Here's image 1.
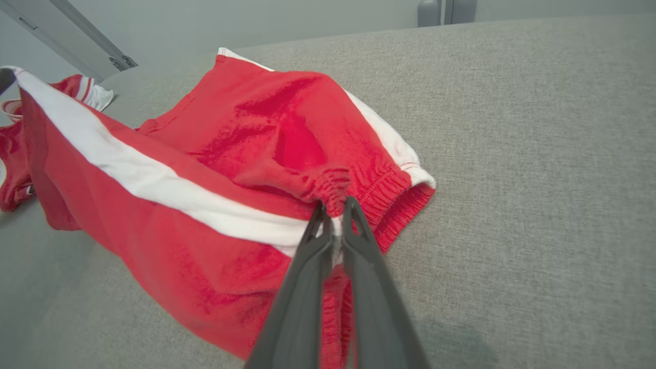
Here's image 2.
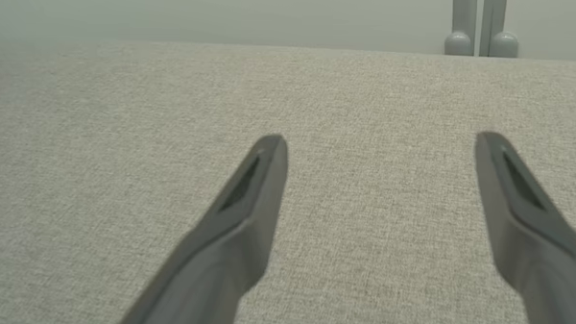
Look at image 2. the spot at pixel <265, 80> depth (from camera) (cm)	39.0
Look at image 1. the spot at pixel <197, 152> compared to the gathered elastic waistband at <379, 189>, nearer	gathered elastic waistband at <379, 189>
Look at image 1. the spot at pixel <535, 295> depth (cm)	12.5
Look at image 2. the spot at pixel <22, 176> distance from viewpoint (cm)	33.5
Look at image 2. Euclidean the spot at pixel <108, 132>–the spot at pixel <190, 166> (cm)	8.5
